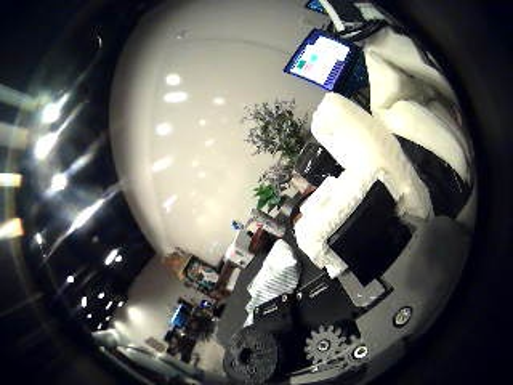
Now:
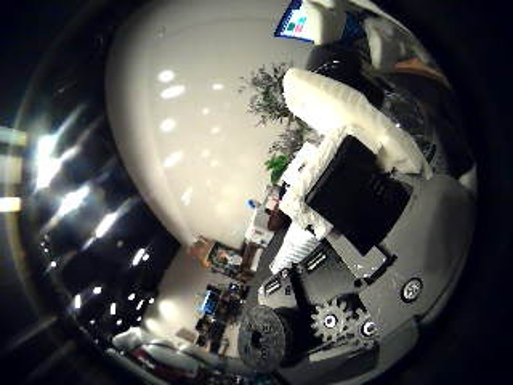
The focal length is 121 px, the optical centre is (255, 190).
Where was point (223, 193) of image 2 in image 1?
[208, 209]
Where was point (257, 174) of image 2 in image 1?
[244, 197]
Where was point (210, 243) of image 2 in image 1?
[187, 256]
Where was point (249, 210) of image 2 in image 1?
[231, 231]
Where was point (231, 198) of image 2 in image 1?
[214, 215]
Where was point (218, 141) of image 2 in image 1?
[211, 159]
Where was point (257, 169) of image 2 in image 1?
[244, 193]
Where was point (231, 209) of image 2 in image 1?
[213, 226]
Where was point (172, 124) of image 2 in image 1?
[168, 128]
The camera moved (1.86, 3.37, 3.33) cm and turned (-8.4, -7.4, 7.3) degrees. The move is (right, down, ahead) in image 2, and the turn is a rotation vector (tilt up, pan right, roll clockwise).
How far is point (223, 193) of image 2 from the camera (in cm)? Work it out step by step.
In image 1: (208, 209)
Lens distortion: small
With the camera's turn undone = (208, 209) rotated by (8.4, 7.4, -7.3) degrees = (227, 195)
Disparity in x = 227 − 223 = 4 px, too small to triangulate
Depth by eye ≈ 126.5 cm
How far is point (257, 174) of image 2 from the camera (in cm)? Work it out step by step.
In image 1: (244, 197)
Lens distortion: small
With the camera's turn undone = (244, 197) rotated by (8.4, 7.4, -7.3) degrees = (259, 180)
Disparity in y = 180 − 174 = 6 px, too small to triangulate
Depth by eye ≈ 97.4 cm
